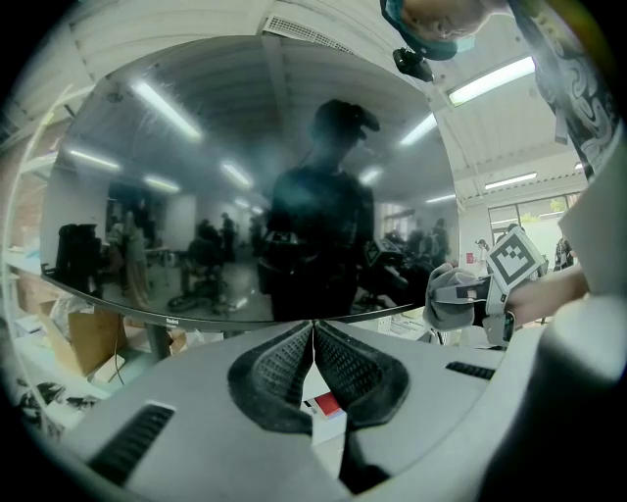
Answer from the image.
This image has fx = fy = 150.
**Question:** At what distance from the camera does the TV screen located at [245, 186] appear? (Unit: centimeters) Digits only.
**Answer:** 17.3

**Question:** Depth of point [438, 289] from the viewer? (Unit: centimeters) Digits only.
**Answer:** 22.5

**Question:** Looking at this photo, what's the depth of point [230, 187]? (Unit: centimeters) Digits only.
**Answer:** 16.9

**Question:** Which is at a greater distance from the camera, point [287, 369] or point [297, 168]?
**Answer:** point [297, 168]

